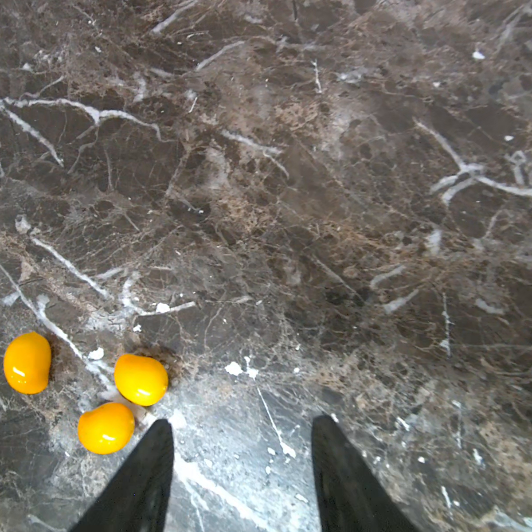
After a quarter turn to the left, which edge would the small yellow-orange oval plastic fruit at (29,350) be closer to, the top or bottom?

bottom

If I nudge the small yellow-orange oval plastic fruit at (29,350) horizontally to increase its separation from the gripper, does it move left or right?

left

To keep clear of the glossy yellow-orange oval fruit at (141,377), should the operator jog the gripper to the left or right, as seen in the camera image?

right

